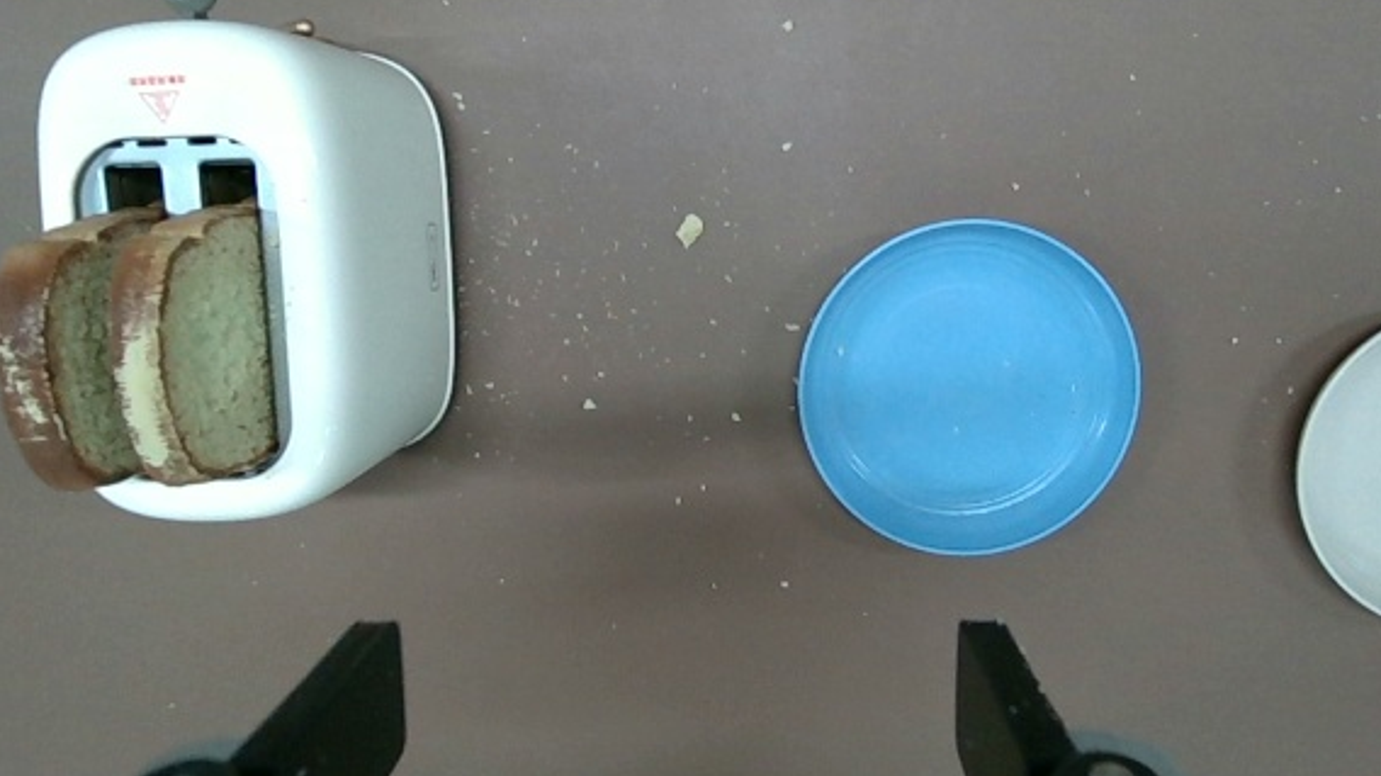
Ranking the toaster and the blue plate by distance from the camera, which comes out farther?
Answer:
the blue plate
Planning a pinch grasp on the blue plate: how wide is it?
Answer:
7.8 in
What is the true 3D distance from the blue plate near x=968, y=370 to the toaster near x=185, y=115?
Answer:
16.8 in
